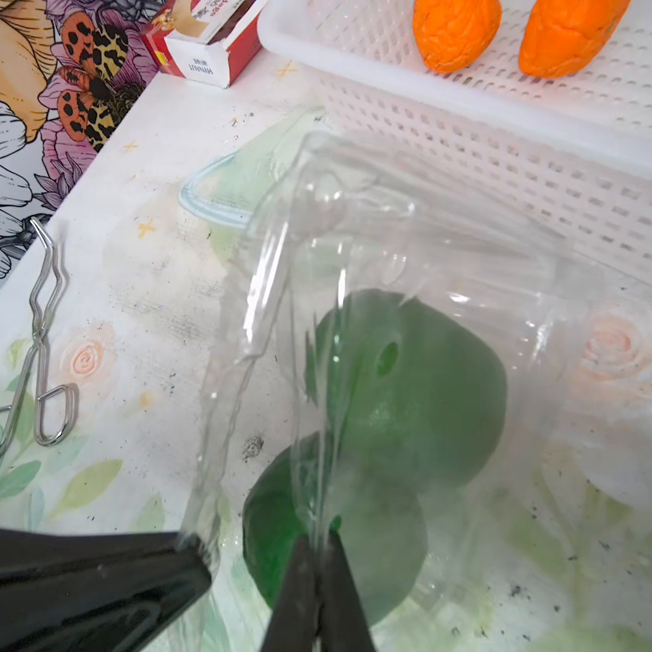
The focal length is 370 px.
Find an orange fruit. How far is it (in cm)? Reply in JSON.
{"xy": [455, 25], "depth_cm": 26.5}
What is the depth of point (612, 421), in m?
0.19
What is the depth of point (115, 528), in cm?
25.1
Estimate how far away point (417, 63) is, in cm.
31.6
